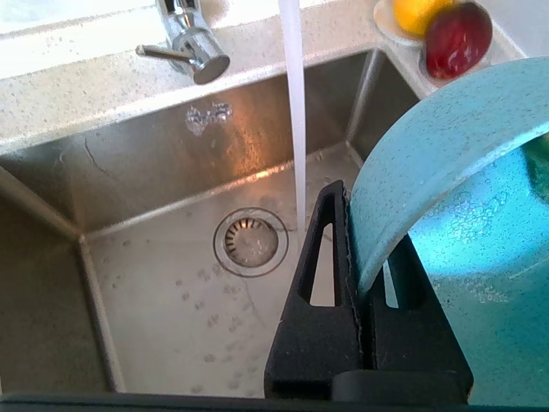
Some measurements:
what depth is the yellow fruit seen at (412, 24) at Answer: 49.2 centimeters.
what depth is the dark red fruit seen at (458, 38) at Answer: 44.2 centimeters.
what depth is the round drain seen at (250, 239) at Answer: 58.8 centimeters.
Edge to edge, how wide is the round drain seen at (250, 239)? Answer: 11.6 centimeters.
